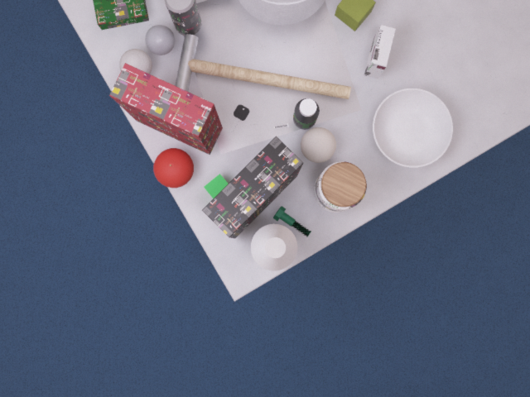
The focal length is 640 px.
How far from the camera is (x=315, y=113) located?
115.4 centimetres

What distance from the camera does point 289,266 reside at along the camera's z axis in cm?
121.8

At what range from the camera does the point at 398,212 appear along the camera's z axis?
6.329ft

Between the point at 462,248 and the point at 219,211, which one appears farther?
the point at 462,248

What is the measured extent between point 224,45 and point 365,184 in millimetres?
402

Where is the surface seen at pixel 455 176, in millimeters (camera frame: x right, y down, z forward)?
(576, -66, 1937)

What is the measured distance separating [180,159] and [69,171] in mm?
886

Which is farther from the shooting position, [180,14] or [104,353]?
[104,353]

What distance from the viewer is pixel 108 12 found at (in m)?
1.217

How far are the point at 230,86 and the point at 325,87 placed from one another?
183 millimetres

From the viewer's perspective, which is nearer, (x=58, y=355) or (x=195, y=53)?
(x=195, y=53)

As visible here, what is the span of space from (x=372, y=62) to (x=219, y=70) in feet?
0.941

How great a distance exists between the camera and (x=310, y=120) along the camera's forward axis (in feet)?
3.807

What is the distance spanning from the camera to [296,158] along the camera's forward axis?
1.015 m

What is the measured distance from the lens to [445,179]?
193.6 centimetres

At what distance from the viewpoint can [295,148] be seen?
4.048ft

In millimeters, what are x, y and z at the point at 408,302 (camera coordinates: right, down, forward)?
(429, 310, 1910)
